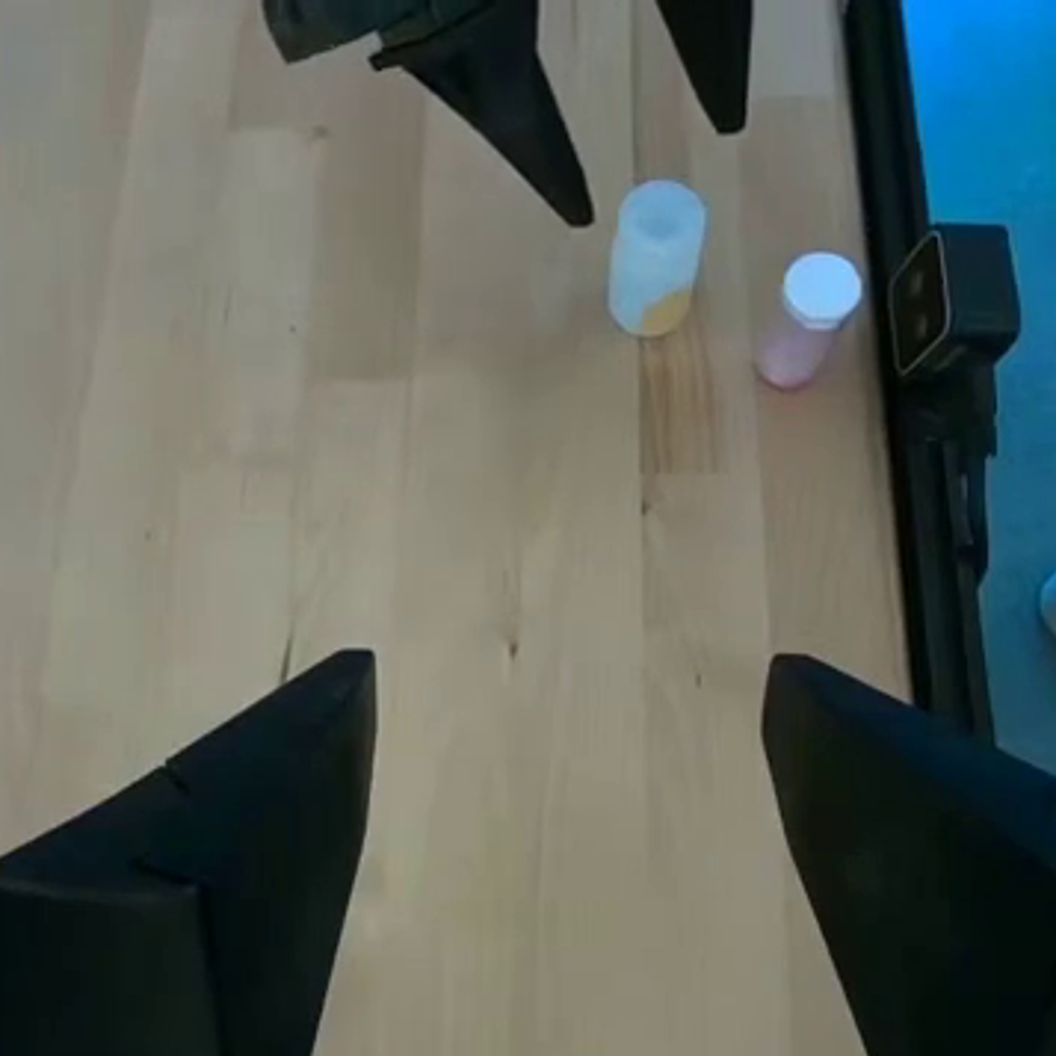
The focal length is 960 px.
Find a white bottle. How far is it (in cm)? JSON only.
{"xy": [664, 211], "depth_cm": 34.6}
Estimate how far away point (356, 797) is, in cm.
10.0
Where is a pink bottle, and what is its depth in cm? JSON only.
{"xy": [820, 294], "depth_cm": 33.0}
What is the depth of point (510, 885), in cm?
33.9
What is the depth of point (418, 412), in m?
0.396
